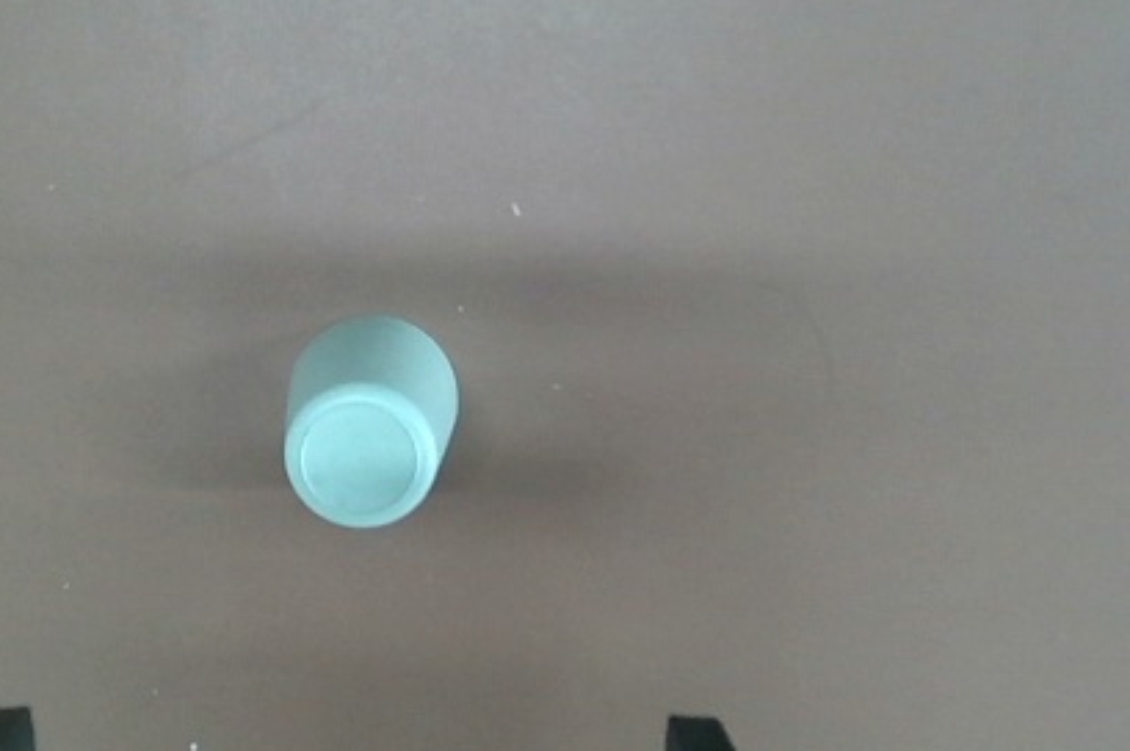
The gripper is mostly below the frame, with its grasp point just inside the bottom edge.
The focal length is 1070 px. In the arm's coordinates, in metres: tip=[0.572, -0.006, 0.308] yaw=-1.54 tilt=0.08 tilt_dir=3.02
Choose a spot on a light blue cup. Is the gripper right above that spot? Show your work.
Light blue cup: pixel (374, 387)
Going straight down, the gripper lands at: (404, 385)
Error right in the picture ≈ -0.011 m
Error up in the picture ≈ 0.001 m
Picture right, in the arm's axes = (cos(yaw), sin(yaw)) = (cos(-1.54), sin(-1.54)) = (0.031, -1.000)
Picture up, in the arm's axes = (-sin(yaw), cos(yaw)) = (1.000, 0.031)
Move = error right * picture right + error up * picture up = -0.011 * (0.031, -1.000) + 0.001 * (1.000, 0.031) = (0.001, 0.011) m
Target = tip + move = (0.572, -0.006) + (0.001, 0.011) = (0.573, 0.005) m
Length of the move = sqrt(0.001^2 + 0.011^2) = 0.011 m
Lined up (within 0.02 m)? 0.011 < 0.02, so yes
